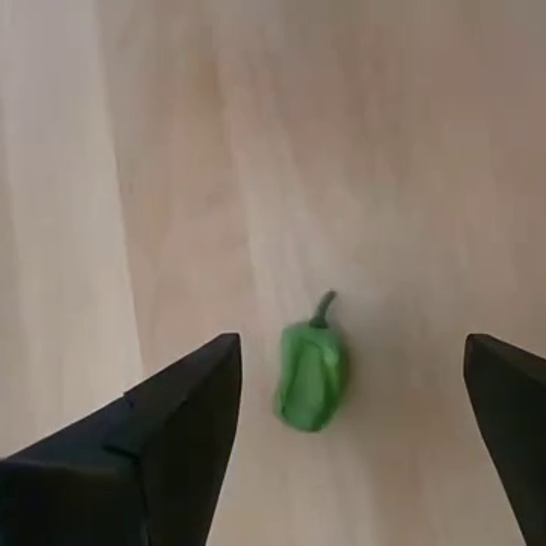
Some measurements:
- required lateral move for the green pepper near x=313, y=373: left
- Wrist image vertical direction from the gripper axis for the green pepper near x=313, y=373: down
